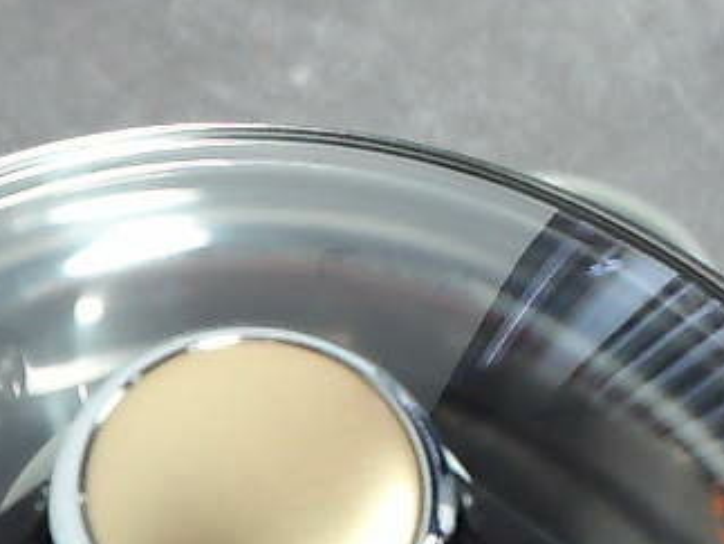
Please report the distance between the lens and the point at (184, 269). 0.191 m.
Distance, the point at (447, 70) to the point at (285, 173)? 0.306 m.
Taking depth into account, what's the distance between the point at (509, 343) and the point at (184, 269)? 0.062 m.
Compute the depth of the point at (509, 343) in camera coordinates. 0.188 m.
